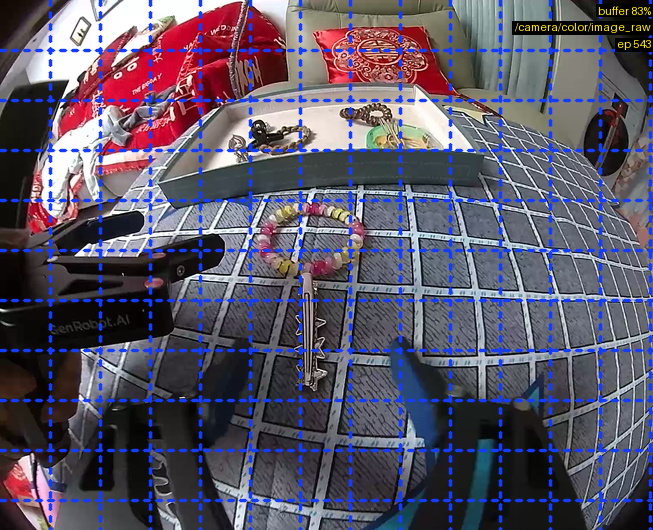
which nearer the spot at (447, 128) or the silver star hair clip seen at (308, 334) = the silver star hair clip seen at (308, 334)
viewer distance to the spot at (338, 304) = 0.14 metres
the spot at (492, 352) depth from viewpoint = 0.11 metres
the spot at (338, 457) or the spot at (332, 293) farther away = the spot at (332, 293)
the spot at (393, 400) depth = 0.11 metres
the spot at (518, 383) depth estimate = 0.10 metres
